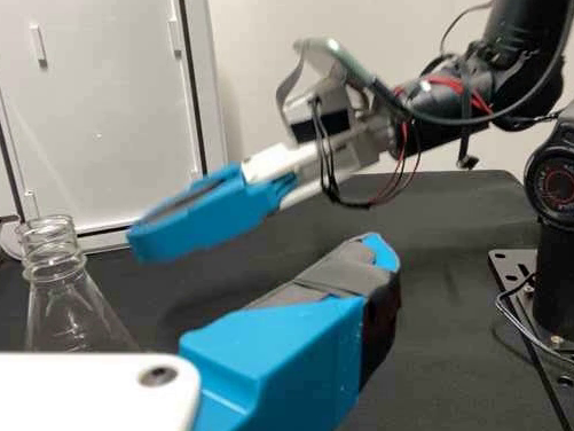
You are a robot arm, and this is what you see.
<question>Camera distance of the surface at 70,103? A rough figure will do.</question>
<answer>0.55 m</answer>
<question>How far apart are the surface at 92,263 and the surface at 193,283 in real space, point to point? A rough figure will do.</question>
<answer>0.14 m</answer>
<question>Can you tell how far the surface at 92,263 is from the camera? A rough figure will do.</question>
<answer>0.58 m</answer>
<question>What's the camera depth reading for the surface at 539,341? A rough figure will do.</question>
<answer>0.36 m</answer>
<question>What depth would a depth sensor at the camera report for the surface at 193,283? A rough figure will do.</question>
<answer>0.51 m</answer>
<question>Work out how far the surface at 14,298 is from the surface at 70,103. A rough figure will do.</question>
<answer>0.21 m</answer>
